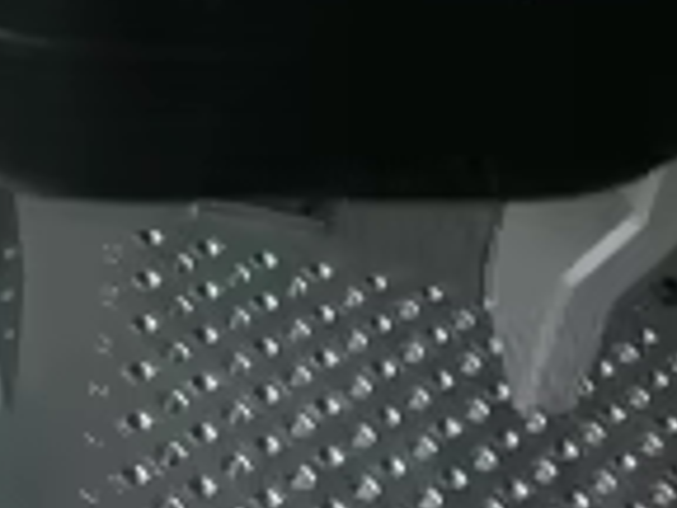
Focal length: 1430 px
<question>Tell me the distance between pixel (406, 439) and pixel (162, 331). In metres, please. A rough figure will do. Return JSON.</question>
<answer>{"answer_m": 0.08}</answer>
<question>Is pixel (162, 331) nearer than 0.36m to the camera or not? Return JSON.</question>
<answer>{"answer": false}</answer>
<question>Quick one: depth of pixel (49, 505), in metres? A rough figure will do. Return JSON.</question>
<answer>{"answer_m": 0.39}</answer>
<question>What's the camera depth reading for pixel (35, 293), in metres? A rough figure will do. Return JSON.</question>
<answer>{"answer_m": 0.44}</answer>
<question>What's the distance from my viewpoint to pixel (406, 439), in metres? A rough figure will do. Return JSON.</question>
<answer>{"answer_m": 0.45}</answer>
